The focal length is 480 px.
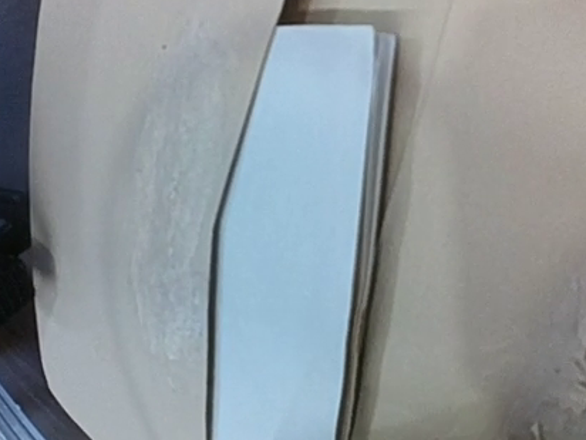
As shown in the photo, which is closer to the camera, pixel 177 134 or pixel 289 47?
pixel 289 47

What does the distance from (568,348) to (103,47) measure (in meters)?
0.119

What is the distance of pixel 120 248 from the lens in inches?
4.65

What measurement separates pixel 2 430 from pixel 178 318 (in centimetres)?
33.1

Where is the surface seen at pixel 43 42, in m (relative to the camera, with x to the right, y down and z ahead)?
(-0.080, -0.058, 0.134)

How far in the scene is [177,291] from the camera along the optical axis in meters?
0.106

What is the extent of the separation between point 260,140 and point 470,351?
4.9cm

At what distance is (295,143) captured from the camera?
0.255ft

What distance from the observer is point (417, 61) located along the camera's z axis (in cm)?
6.5

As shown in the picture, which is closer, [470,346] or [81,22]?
[470,346]

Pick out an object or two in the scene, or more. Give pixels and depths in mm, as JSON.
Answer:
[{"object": "folded white letter", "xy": [290, 279], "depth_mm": 83}, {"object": "tan envelope", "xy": [114, 135], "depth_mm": 113}]

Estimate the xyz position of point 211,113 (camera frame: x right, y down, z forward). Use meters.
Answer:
(-0.015, -0.020, 0.089)

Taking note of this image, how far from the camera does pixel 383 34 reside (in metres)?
0.066

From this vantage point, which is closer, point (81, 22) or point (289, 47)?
point (289, 47)

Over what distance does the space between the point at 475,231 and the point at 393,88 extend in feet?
0.078

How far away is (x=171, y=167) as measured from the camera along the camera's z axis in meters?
0.099

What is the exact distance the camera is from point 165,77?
97 mm

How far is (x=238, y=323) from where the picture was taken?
9.4cm
